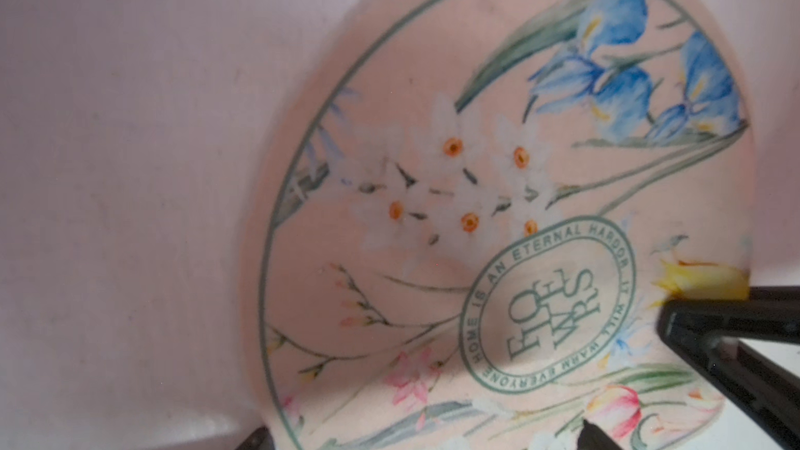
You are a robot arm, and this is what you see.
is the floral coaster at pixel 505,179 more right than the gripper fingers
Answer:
Yes.
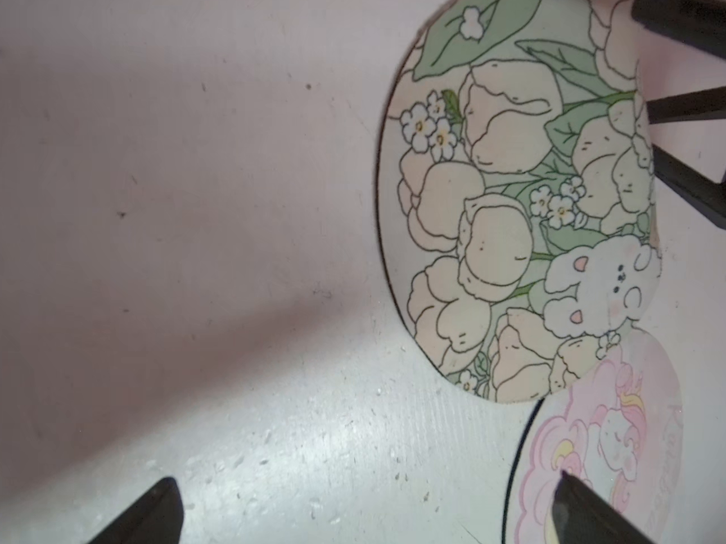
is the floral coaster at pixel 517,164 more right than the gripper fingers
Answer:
Yes.
